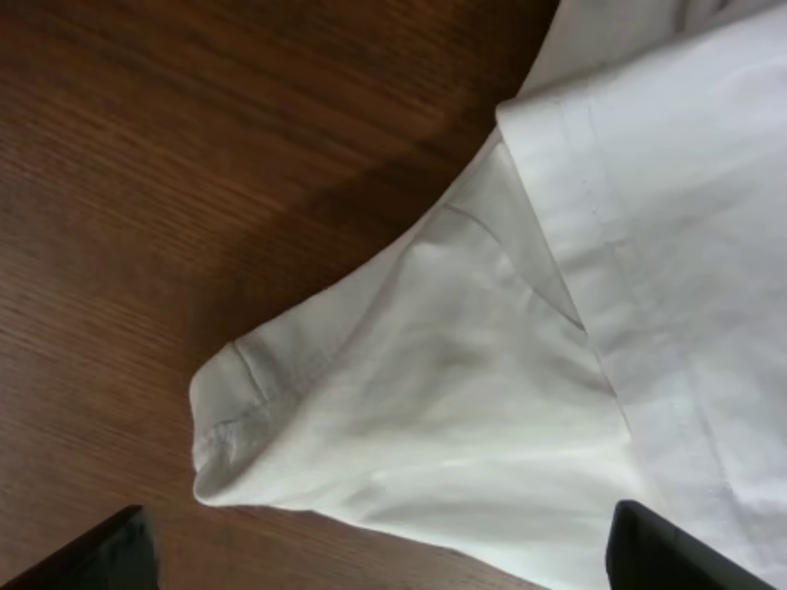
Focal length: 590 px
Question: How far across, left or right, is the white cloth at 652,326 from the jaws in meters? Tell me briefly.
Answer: Just about 0.077 m to the right.

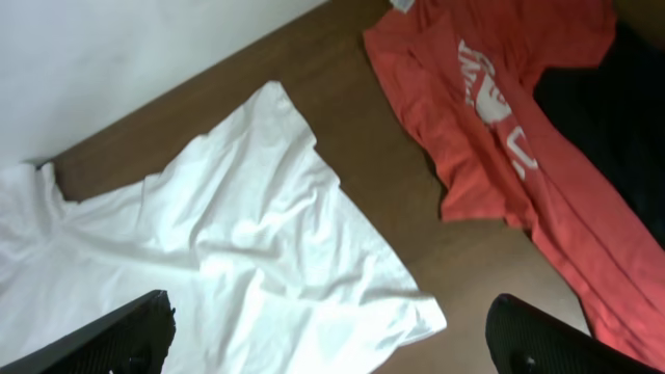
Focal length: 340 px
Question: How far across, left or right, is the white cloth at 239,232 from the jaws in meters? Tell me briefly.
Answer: Just about 0.132 m to the left.

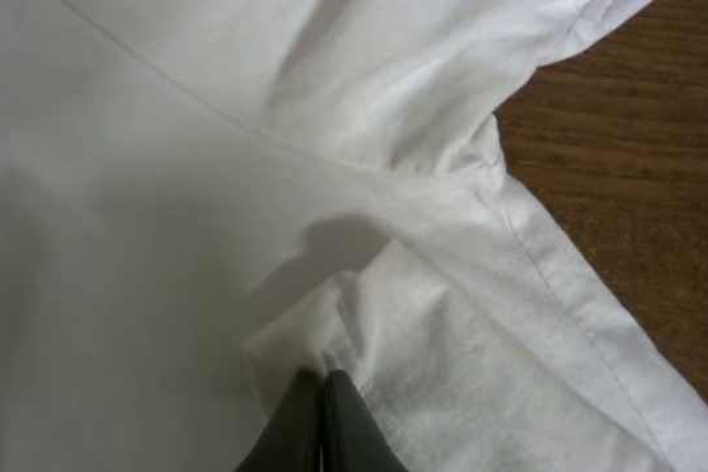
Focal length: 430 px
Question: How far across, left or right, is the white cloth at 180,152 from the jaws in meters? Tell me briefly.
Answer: Just about 0.035 m to the left.

